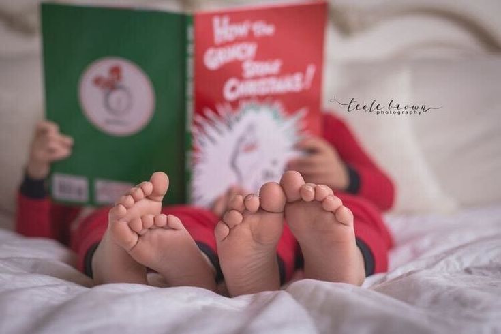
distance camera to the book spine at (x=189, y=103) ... 116.1 centimetres
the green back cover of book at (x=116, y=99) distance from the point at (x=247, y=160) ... 20.8 centimetres
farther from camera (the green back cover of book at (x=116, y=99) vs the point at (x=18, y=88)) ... the point at (x=18, y=88)
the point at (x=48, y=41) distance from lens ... 117.2 centimetres
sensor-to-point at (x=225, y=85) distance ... 115.7 centimetres
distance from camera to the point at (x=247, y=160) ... 118.7 centimetres
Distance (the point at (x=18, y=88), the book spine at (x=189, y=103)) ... 40.8 centimetres
